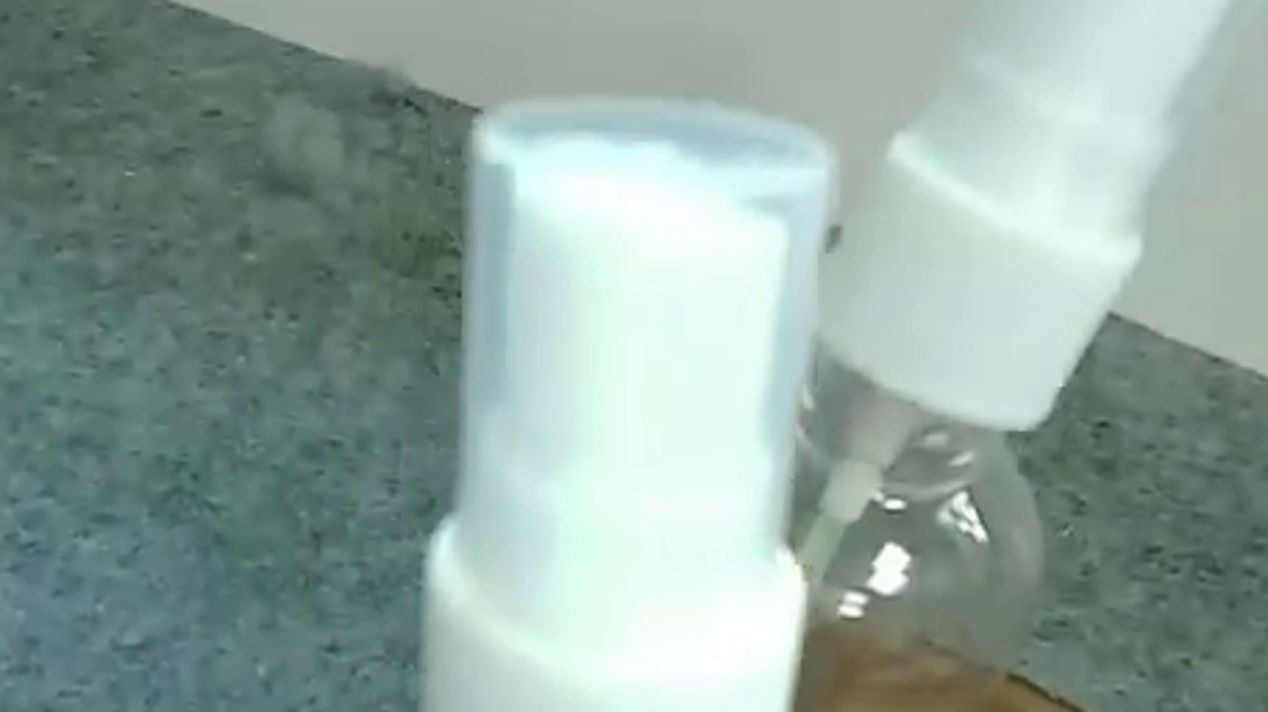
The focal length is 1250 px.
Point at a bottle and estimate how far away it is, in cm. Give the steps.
Pixel: (980, 268)
Edges: (840, 247), (1089, 344)
Span in the image = sqrt((1089 - 840)**2 + (344 - 247)**2) = 267 px
Real span ~ 2.1 cm
Distance = focal length * real span / span in the image = 1250 * 2.1 / 267 = 9.8 cm
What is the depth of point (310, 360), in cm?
25.7
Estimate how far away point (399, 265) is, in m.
0.279
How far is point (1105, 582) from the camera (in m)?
0.236
